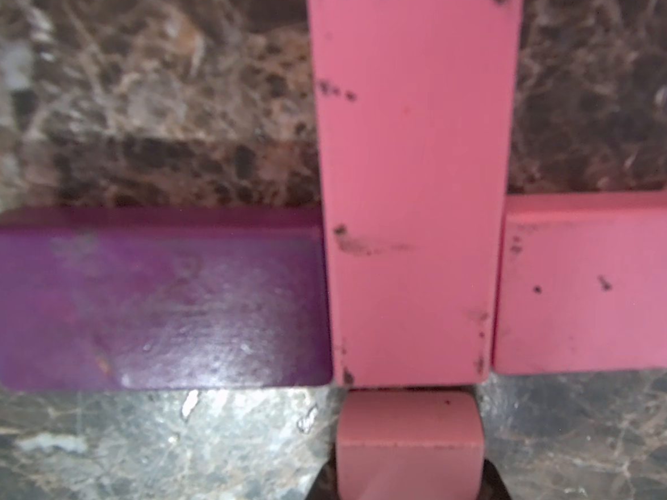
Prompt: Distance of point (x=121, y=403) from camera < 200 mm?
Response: yep

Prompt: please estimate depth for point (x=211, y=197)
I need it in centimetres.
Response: 7.9 cm

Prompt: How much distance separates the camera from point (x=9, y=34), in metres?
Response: 0.075 m

